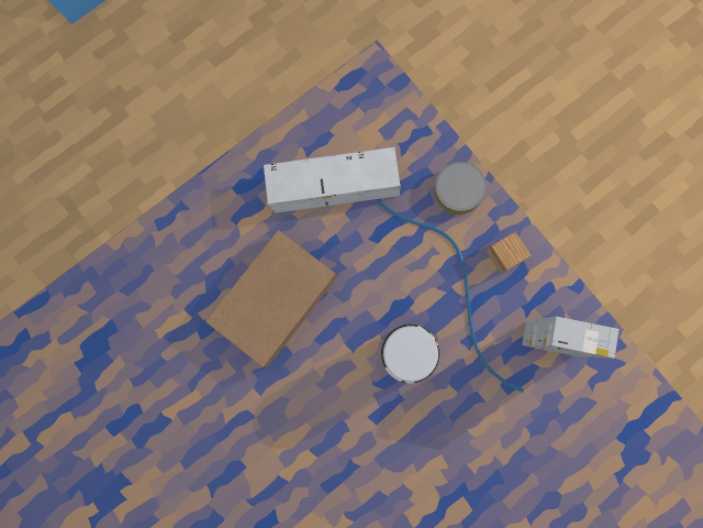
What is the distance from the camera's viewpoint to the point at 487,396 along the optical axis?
2.977 feet

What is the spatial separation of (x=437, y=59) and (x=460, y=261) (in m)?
1.076

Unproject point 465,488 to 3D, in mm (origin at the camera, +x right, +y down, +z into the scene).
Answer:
(183, 360, 890)

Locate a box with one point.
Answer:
(271, 299)

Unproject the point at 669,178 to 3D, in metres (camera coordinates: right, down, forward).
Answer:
(0.986, -0.264, 1.683)

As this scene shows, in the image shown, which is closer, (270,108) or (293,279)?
(293,279)

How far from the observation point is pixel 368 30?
1819 mm

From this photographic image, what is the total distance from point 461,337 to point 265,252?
1.158 feet

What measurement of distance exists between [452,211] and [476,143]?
88.1 centimetres

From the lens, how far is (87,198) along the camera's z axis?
1802mm

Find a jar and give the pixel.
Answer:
(410, 353)

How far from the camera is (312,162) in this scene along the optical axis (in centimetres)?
91.8

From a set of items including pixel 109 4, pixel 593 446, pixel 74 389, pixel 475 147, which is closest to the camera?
pixel 593 446

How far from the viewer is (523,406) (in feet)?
2.956

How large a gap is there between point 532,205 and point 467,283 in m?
0.879

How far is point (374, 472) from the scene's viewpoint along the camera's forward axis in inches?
35.57

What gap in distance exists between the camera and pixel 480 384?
91.1 cm

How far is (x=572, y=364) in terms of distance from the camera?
0.905 m

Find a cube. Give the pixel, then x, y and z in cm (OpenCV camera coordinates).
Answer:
[508, 252], at (25.3, -1.9, 89.1)

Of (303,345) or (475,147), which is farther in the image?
(475,147)
